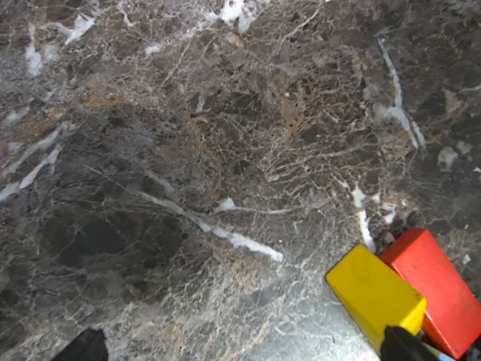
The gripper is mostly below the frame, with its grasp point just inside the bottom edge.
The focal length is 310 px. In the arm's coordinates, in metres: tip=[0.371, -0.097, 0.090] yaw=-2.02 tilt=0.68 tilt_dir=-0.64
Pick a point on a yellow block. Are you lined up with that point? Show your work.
Yellow block: at (372, 294)
Going straight down, the gripper lands at: (218, 292)
Gap right in the picture ≈ 0.079 m
Gap up in the picture ≈ 0.000 m
Picture right, in the arm's axes = (cos(yaw), sin(yaw)) = (cos(-2.02), sin(-2.02)) = (-0.434, -0.901)
Picture up, in the arm's axes = (-sin(yaw), cos(yaw)) = (0.901, -0.434)
Move = gap right × picture right + gap up × picture up = 0.079 × (-0.434, -0.901) + 0.000 × (0.901, -0.434) = (-0.034, -0.071) m
Goal = tip + move = (0.371, -0.097) + (-0.034, -0.071) = (0.337, -0.168) m
Length of the move = √((-0.034)² + (-0.071)²) = 0.079 m
Lined up (within 0.02 m)? 0.079 ≥ 0.02, so no
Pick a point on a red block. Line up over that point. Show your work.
Red block: at (433, 288)
Going straight down, the gripper lands at: (218, 292)
Gap right in the picture ≈ 0.116 m
Gap up in the picture ≈ 0.001 m
Picture right, in the arm's axes = (cos(yaw), sin(yaw)) = (cos(-2.02), sin(-2.02)) = (-0.434, -0.901)
Picture up, in the arm's axes = (-sin(yaw), cos(yaw)) = (0.901, -0.434)
Move = gap right × picture right + gap up × picture up = 0.116 × (-0.434, -0.901) + 0.001 × (0.901, -0.434) = (-0.049, -0.105) m
Goal = tip + move = (0.371, -0.097) + (-0.049, -0.105) = (0.322, -0.202) m
Length of the move = √((-0.049)² + (-0.105)²) = 0.116 m
Lined up to begin with (within 0.02 m)? 0.116 ≥ 0.02, so no
